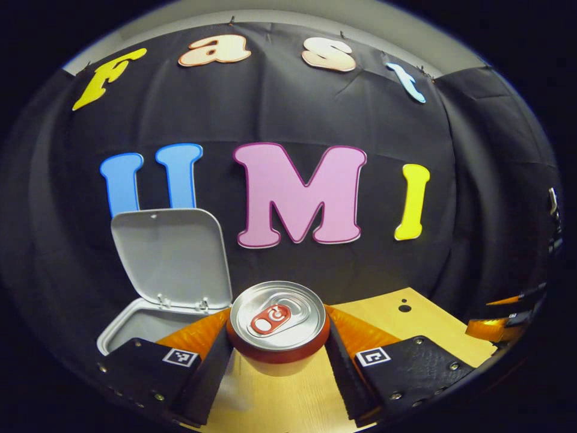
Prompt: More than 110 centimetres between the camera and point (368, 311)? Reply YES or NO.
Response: NO

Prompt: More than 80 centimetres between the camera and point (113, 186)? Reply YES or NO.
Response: NO

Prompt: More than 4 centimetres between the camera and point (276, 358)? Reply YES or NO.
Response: YES

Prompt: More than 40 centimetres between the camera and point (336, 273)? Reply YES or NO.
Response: YES

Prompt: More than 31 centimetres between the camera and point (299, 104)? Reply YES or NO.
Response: YES

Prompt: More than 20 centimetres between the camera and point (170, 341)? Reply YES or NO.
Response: NO

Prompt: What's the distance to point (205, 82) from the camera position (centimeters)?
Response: Estimated at 39.2 centimetres.

